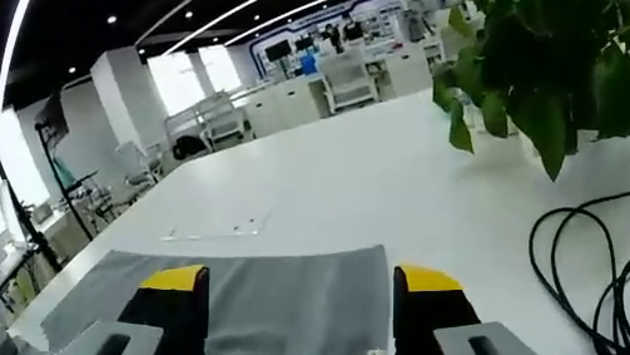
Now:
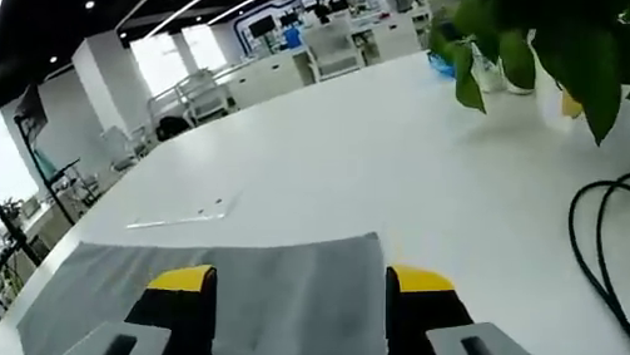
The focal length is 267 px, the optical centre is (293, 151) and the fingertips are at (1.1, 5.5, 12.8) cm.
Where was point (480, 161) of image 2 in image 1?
[467, 193]
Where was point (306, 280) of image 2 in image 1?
[326, 282]
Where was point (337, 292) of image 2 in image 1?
[350, 292]
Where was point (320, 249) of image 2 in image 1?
[336, 258]
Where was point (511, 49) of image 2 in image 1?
[490, 107]
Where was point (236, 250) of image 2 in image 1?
[269, 259]
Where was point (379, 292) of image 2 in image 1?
[385, 296]
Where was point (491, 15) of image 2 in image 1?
[479, 77]
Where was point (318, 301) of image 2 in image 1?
[334, 305]
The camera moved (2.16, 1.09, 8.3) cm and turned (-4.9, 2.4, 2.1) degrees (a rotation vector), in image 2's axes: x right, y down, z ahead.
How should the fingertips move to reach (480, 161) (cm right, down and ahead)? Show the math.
In image 1: (467, 193)
Lens distortion: large, but it mostly cancels out here
Corrected for the turn = (467, 193) rotated by (4.9, -2.4, -2.1) degrees = (451, 163)
Disparity in x = 451 - 480 = -29 px
Pixels from centre = 451 - 293 = 158 px
Depth = (focal length * move right - pixels from centre * move ahead) / disparity = (267 * 2.16 - 158 * 8.3) / (-29) = (576.72 - 1311.4) / (-29) = -734.68 / (-29) = 25.3 cm
Right of the camera ~ 21.6 cm
Down from the camera ~ 1.1 cm
From the fingertips = (right, down, depth) - fingertips = (21.6, 1.1, 25.3) - (1.1, 5.5, 12.8) = (20.5, -4.4, 12.5) cm
Between the fingers? no
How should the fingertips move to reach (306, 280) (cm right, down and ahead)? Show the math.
In image 1: (326, 282)
Lens distortion: too large to triangulate
Depth by eye ~ 21.8 cm
Right of the camera ~ 1.1 cm
Down from the camera ~ 11.5 cm
From the fingertips = (right, down, depth) - fingertips = (1.1, 11.5, 21.8) - (1.1, 5.5, 12.8) = (0.0, 6.0, 9.0) cm
Between the fingers? no
